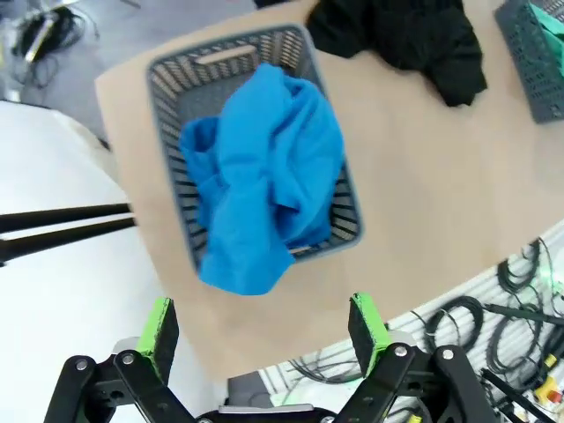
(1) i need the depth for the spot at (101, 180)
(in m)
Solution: 1.217 meters
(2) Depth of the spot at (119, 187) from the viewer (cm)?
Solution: 131.1 centimeters
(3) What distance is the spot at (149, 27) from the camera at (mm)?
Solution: 1295 millimeters
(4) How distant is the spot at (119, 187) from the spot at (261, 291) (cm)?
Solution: 124.4 centimeters
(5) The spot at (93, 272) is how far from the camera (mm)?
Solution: 729 millimeters
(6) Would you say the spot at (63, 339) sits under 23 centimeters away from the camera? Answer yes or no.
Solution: no
